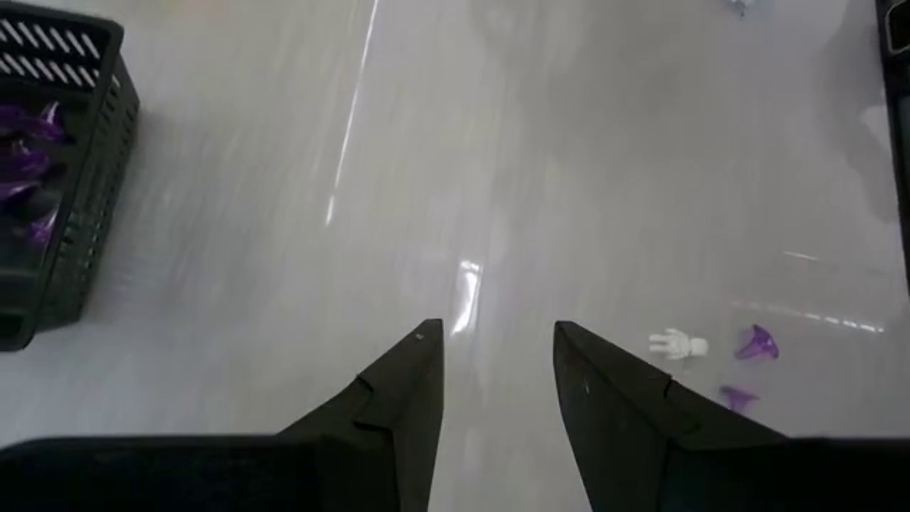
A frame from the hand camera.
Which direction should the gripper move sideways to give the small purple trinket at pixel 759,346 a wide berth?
left
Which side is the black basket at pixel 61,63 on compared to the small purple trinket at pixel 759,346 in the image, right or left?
left
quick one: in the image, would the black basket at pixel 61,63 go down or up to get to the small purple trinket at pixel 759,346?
down
